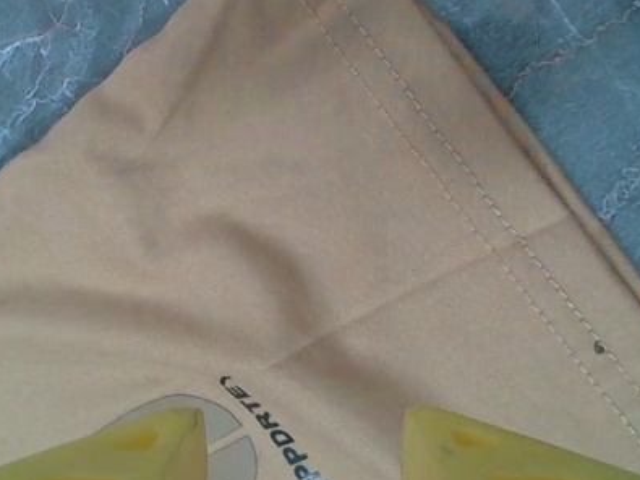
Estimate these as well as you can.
Along where the gripper points, the separation between its tips and the cloth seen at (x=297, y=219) is 6.2 cm.
Lining the jaws up with the cloth requires a translation of 0.1 cm to the left and 0.4 cm up.
